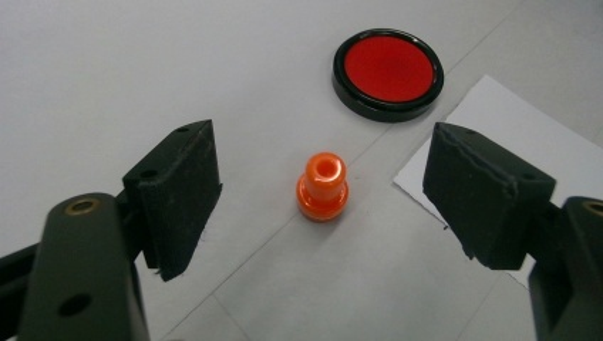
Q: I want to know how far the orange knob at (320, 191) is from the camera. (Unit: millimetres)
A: Approximately 136mm.
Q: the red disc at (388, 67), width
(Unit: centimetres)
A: About 6cm, judging by the image.
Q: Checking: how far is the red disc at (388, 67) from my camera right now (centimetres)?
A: Depth: 19cm.
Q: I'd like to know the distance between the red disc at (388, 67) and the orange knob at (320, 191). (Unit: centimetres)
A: Just about 10cm.
